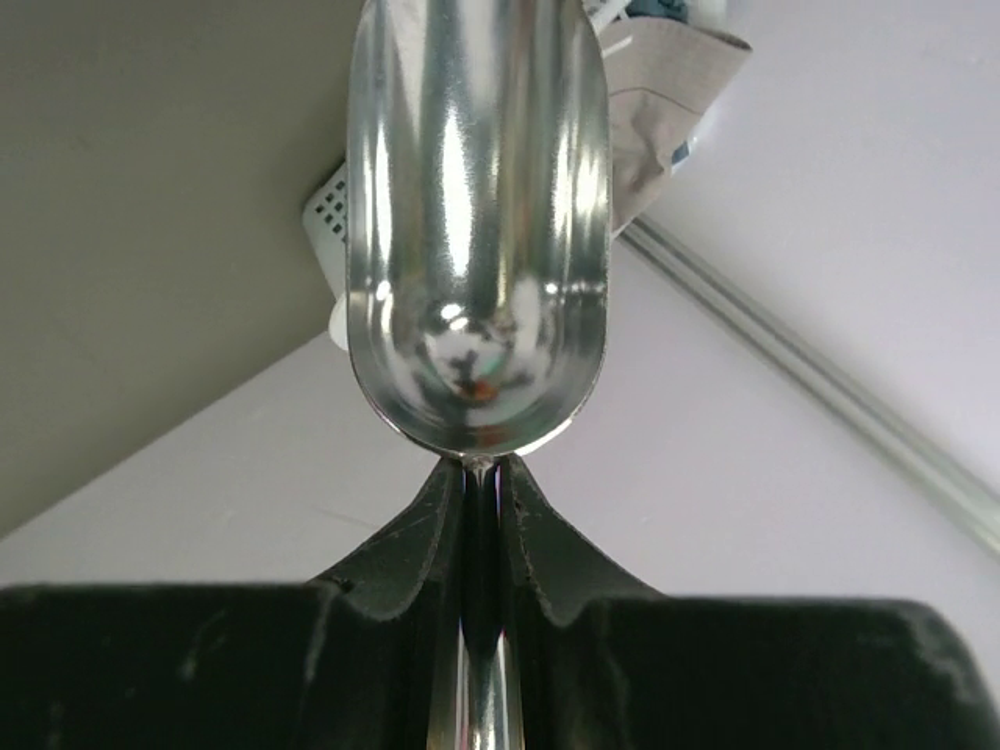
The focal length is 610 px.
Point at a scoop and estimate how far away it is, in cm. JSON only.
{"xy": [480, 155], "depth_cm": 10.8}
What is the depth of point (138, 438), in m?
0.482
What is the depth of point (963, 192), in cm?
44.1
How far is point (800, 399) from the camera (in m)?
0.621
